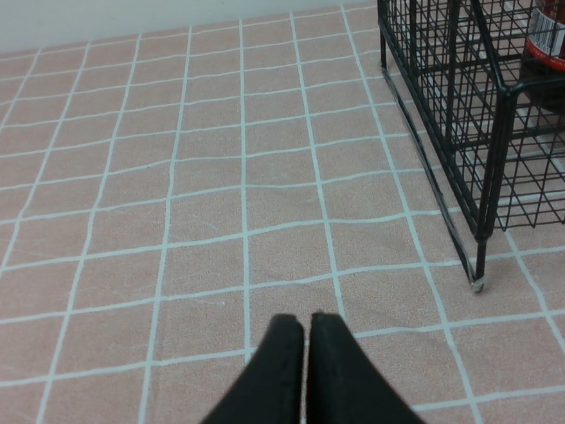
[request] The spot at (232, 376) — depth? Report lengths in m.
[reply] 0.262 m
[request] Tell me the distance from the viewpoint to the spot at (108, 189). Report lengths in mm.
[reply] 378 mm
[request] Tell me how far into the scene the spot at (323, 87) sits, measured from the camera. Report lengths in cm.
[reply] 44.3 cm
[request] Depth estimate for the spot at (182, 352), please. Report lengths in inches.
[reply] 10.8 in
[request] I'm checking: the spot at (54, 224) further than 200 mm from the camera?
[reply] yes
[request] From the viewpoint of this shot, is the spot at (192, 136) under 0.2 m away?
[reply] no
